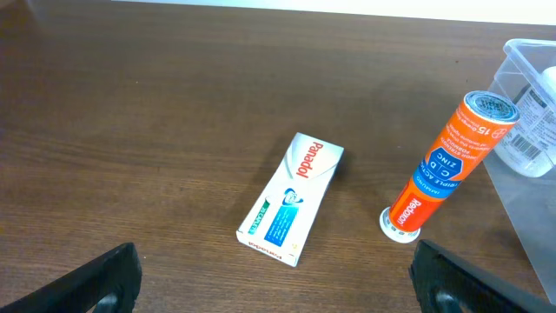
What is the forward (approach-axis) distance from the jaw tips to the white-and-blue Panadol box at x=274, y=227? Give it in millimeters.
100 mm
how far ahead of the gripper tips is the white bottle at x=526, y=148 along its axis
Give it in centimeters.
16.5 cm
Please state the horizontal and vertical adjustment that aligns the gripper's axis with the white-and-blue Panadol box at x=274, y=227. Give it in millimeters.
2 mm to the left, then 71 mm down
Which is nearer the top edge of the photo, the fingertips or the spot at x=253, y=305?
The fingertips
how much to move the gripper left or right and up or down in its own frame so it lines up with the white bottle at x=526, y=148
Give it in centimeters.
22.8 cm to the right, then 3.4 cm down
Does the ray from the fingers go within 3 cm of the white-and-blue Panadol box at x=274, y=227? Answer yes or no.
No
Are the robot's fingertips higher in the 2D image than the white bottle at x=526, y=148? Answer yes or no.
No
